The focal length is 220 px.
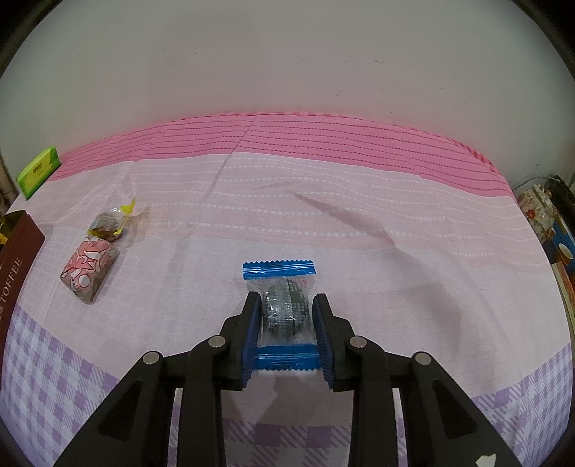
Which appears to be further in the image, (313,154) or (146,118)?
(146,118)

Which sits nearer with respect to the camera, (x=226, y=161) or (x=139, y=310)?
(x=139, y=310)

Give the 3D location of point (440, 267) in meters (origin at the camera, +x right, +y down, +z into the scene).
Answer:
(0.122, 0.019, 0.144)

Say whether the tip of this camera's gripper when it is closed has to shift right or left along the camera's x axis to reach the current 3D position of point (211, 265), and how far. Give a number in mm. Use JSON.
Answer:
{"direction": "left", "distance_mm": 51}

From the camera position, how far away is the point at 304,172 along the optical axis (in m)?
0.216

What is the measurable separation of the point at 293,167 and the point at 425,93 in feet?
0.985

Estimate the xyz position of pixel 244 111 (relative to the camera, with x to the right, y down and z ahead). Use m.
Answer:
(-0.070, -0.227, 0.327)

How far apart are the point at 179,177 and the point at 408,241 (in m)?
0.232

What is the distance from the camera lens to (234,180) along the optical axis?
0.675ft

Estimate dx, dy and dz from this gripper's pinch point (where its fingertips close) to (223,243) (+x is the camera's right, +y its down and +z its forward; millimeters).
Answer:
(-46, -37, 28)

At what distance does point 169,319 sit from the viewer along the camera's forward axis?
11.9 centimetres

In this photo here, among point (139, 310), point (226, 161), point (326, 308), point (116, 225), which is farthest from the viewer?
point (226, 161)

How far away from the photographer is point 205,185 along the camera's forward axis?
0.202 metres

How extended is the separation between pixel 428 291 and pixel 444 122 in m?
0.365

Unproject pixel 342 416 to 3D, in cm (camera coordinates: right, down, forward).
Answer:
(2.9, 8.9, 8.6)

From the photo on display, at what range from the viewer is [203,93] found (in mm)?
301

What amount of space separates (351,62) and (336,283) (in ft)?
1.103

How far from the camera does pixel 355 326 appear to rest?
0.121 meters

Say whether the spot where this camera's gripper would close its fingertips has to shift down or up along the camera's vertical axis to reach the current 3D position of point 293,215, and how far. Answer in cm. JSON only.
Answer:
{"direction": "up", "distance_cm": 5.9}

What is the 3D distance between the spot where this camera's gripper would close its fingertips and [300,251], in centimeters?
4.1

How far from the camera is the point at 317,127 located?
29.1 centimetres

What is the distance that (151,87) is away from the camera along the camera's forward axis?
276 millimetres

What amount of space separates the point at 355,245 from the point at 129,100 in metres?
0.478

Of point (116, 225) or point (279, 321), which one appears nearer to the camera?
point (279, 321)

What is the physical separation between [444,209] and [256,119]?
0.291 m

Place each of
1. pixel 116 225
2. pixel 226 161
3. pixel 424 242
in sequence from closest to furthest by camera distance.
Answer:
pixel 116 225 < pixel 424 242 < pixel 226 161

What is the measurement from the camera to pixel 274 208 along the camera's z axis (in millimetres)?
181
